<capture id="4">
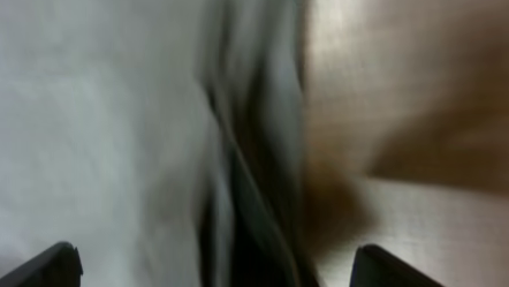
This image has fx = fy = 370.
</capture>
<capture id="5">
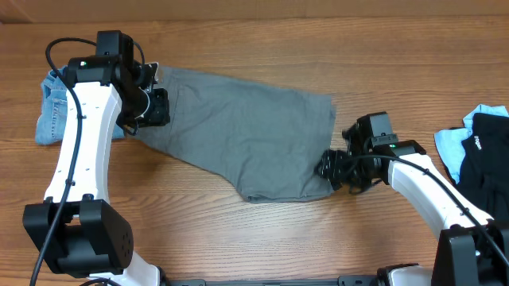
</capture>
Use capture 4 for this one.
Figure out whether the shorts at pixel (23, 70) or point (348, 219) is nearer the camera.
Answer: Point (348, 219)
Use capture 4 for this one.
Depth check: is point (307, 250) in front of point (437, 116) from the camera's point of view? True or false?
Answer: False
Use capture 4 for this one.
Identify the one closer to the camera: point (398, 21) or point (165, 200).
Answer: Point (398, 21)
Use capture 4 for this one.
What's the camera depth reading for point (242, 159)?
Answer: About 13.2 cm
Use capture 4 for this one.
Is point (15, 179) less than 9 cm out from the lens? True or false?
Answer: False
